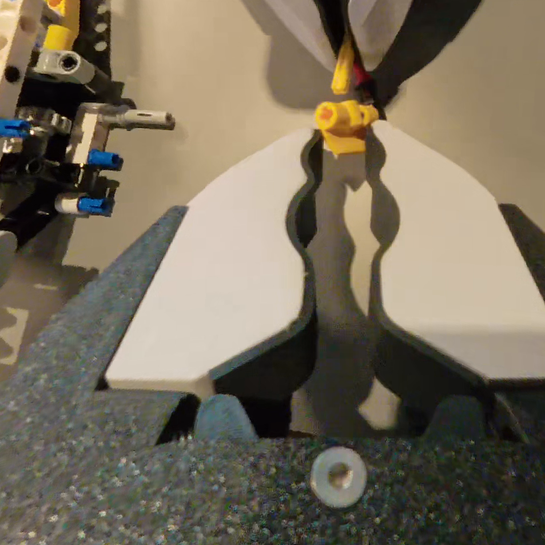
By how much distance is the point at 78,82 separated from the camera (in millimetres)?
146

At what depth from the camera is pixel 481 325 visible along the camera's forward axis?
0.070 metres

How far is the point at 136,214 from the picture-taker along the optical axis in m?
0.167

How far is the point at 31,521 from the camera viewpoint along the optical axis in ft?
0.203

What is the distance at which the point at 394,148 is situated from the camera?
0.106 metres

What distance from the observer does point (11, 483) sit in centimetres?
6.5

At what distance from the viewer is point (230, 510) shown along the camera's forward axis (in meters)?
0.056

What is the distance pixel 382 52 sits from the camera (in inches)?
4.98

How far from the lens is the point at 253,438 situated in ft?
0.208
